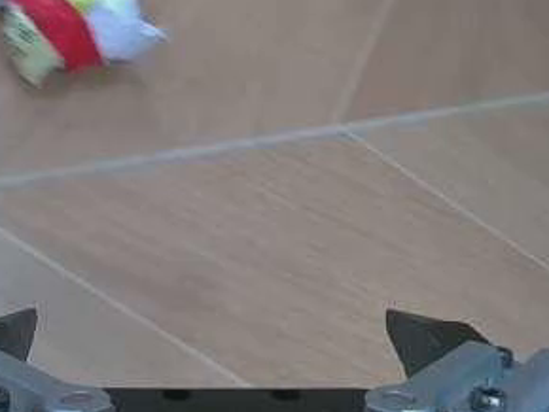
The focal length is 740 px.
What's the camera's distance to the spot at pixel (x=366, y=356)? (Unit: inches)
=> Looks like 13.9 inches.
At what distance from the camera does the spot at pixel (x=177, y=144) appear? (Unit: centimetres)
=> It's about 34.1 centimetres away.
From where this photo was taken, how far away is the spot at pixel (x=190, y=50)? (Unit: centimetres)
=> Estimated at 36.1 centimetres.
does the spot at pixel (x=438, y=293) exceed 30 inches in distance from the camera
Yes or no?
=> no
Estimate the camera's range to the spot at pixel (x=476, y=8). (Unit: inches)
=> Depth: 18.3 inches.
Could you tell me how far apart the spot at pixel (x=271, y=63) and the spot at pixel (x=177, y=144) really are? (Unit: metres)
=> It's about 0.075 metres.
